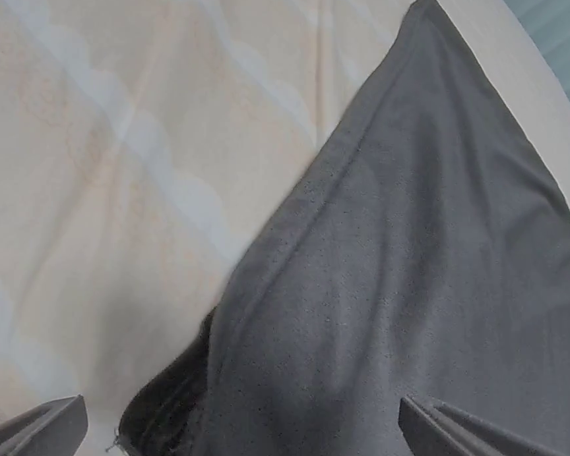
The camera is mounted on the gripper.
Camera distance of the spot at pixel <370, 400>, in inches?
4.9 inches
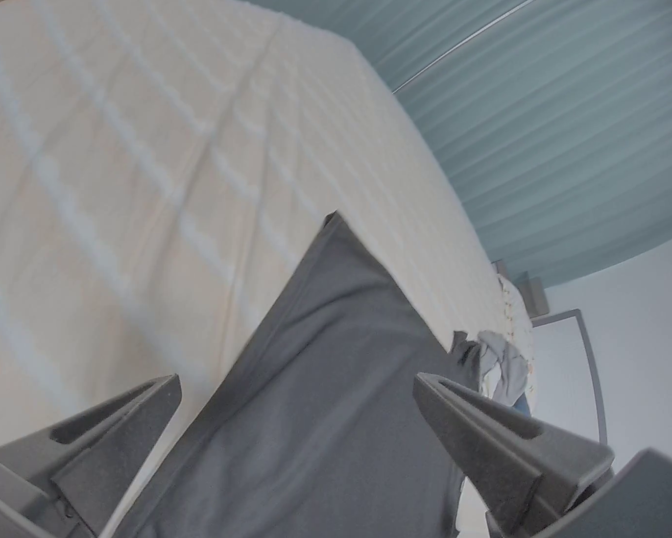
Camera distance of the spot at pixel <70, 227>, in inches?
4.3 inches
